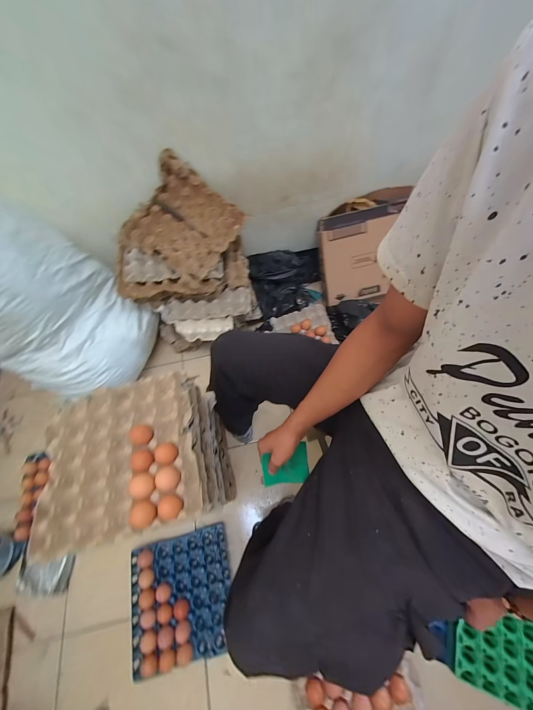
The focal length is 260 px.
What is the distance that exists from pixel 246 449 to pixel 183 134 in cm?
106.0

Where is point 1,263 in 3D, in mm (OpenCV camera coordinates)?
(-616, -212, 593)

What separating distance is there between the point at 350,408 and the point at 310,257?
0.97 meters

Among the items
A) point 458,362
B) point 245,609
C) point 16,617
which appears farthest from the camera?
point 16,617

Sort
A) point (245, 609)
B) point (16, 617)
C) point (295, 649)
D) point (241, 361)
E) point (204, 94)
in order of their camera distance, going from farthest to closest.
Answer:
point (16, 617), point (204, 94), point (241, 361), point (245, 609), point (295, 649)

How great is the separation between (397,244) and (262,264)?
985 millimetres

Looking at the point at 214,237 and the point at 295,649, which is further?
the point at 214,237

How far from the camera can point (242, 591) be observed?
1.338 feet

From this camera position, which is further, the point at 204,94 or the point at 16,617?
the point at 16,617

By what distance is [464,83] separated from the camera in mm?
808

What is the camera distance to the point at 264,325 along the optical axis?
1139 millimetres

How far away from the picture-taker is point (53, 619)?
2.525ft

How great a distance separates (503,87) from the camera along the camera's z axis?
140 millimetres

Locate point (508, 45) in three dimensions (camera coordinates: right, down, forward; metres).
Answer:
(0.715, -0.915, 0.754)

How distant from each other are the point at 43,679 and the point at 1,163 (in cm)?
159.8

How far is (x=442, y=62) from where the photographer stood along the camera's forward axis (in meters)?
0.74

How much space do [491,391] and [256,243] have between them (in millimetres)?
1225

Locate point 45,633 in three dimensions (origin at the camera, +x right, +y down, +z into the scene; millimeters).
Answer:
(-654, 826, 758)

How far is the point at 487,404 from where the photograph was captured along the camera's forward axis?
23.2cm

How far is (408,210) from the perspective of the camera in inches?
9.56

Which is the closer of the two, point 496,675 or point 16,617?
point 496,675

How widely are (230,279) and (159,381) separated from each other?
1.563 ft

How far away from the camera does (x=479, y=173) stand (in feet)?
0.52
